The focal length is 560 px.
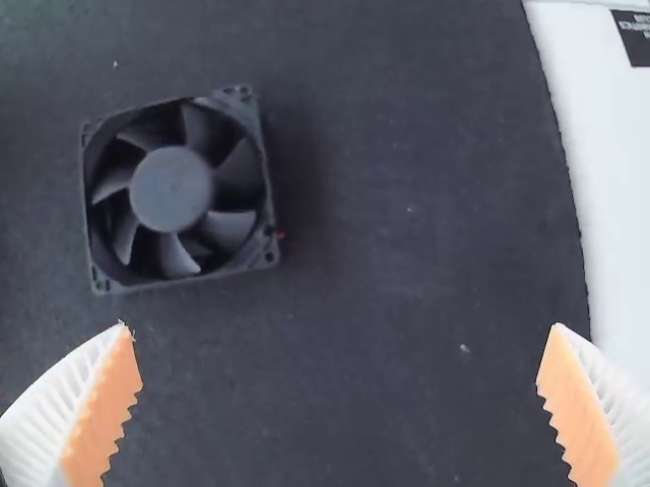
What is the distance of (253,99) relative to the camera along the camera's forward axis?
0.260m

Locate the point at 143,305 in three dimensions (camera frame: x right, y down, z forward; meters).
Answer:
(-0.099, 0.026, 0.278)

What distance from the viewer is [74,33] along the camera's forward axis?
286 millimetres

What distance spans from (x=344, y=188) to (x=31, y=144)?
0.187m

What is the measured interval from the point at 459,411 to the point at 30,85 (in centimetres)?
31.7

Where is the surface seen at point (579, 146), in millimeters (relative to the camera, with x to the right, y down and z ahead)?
(145, -64, 294)

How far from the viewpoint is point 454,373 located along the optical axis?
283mm

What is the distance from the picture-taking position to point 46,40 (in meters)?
0.285

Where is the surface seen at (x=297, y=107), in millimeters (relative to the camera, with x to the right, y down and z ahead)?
(-19, -79, 289)

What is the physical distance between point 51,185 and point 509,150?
0.259 m

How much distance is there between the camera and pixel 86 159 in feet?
0.818

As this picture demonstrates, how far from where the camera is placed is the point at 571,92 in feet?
0.971

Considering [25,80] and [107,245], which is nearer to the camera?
[107,245]

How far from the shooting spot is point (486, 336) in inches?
11.24

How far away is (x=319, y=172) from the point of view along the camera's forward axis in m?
0.287

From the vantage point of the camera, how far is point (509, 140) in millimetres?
292

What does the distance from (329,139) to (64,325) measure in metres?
0.178

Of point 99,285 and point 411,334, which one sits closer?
point 99,285

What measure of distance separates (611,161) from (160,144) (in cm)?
25.5

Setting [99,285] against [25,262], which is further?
[25,262]

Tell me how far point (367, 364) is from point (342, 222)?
7.4 centimetres
